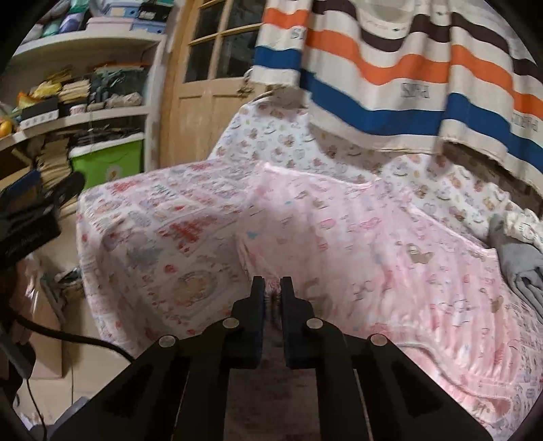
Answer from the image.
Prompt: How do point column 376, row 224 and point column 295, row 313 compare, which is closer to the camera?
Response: point column 295, row 313

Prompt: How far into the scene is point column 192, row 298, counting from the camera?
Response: around 12.7 cm

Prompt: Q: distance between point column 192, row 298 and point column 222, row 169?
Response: around 30.6 cm

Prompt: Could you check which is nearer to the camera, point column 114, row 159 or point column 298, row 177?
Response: point column 298, row 177

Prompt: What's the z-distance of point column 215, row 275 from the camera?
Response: around 14.7 cm

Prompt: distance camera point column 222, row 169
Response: around 38.4 cm

